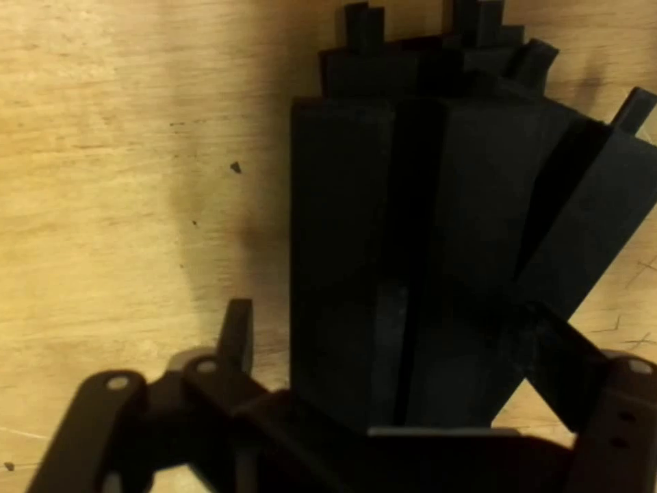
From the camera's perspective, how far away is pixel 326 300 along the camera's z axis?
141mm

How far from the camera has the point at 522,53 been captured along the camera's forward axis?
149 millimetres

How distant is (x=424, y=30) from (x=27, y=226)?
16.4 cm

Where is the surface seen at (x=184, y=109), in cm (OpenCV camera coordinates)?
(-5.1, -4.9, 17.5)

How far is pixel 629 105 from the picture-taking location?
155 mm

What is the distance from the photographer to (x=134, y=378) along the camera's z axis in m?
0.106

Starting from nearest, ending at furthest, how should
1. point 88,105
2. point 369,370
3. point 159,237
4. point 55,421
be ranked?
1. point 369,370
2. point 88,105
3. point 159,237
4. point 55,421

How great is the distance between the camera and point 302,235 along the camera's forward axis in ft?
0.443

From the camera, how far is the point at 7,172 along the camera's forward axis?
179 millimetres

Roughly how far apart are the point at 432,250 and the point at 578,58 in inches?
3.90

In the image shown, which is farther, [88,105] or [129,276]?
[129,276]

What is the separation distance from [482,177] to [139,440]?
0.100 meters

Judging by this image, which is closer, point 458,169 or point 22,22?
point 458,169

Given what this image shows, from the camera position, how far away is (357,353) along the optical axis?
0.476 ft

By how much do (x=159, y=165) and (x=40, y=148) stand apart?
0.140ft

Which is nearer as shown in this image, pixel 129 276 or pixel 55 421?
pixel 129 276

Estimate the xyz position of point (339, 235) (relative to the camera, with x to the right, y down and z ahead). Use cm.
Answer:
(0.3, -0.3, 13.2)

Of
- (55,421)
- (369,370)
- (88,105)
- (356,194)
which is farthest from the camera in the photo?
(55,421)

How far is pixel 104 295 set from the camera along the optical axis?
0.204m

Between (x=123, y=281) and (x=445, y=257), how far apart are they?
133 mm

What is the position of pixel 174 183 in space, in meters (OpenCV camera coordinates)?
(-0.058, -0.024, 0.186)

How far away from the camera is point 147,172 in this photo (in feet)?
0.601

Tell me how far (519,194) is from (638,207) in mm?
49
